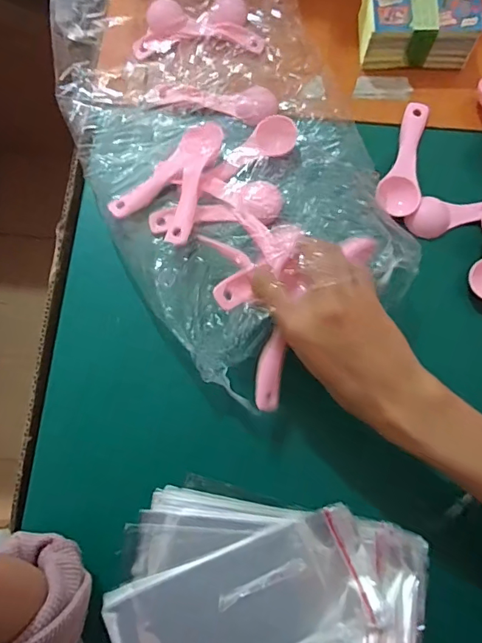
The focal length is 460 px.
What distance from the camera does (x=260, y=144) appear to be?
39.9cm

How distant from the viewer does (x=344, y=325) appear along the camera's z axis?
283 millimetres

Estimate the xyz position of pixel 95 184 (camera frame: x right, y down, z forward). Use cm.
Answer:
(-12.6, -11.8, 39.2)

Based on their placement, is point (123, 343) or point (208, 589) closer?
point (208, 589)

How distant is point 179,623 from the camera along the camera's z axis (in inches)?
12.75

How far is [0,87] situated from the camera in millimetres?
867

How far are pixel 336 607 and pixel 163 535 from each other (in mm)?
126

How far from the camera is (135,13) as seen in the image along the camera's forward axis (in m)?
0.42

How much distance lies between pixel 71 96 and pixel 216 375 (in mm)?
274

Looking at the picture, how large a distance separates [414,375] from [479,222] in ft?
0.59

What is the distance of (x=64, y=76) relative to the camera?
39.7cm

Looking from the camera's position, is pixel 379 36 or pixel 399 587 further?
pixel 379 36

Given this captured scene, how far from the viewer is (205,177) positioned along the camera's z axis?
1.271 feet

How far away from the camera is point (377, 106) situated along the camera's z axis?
430 mm

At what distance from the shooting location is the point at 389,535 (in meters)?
0.33

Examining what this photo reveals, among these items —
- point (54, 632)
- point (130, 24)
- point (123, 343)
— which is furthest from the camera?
point (130, 24)

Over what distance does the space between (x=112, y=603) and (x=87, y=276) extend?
0.25 m

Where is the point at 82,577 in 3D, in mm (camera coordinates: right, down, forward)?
(-104, 167, 299)

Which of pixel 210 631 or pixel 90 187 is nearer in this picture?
pixel 210 631

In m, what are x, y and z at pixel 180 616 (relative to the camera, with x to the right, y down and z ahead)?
(-0.043, 0.207, 0.325)

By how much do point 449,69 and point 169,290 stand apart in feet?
1.06

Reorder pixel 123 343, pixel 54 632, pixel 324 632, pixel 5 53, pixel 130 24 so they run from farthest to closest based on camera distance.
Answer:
pixel 5 53 > pixel 130 24 > pixel 123 343 > pixel 324 632 > pixel 54 632

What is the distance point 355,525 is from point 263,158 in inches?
11.70
